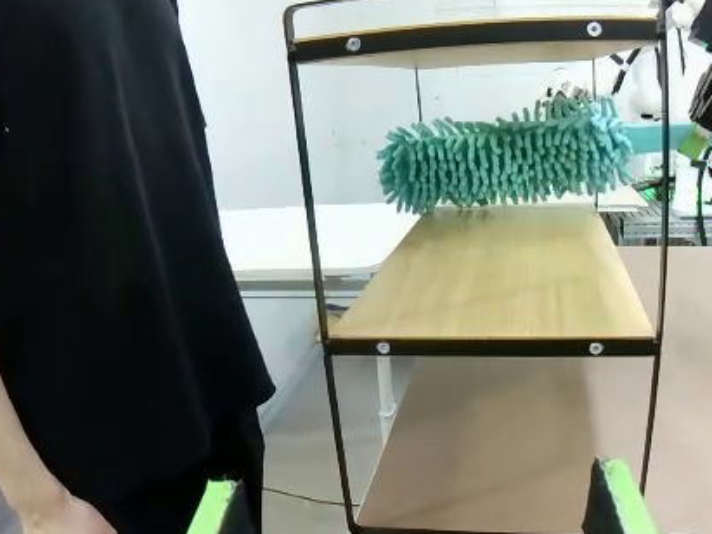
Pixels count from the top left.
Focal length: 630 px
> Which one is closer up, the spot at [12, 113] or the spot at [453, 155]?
Looking at the spot at [12, 113] and the spot at [453, 155], the camera sits closer to the spot at [12, 113].
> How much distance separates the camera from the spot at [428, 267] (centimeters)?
Looking through the camera, the spot at [428, 267] is about 50.2 centimeters away.
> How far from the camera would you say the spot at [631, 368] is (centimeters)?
The spot at [631, 368] lies at roughly 62.9 centimeters from the camera.
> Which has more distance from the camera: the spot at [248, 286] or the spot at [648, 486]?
Between the spot at [648, 486] and the spot at [248, 286], the more distant from the lens is the spot at [248, 286].
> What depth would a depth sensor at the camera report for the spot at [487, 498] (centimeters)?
The range from the camera to the spot at [487, 498] is 45.8 centimeters.
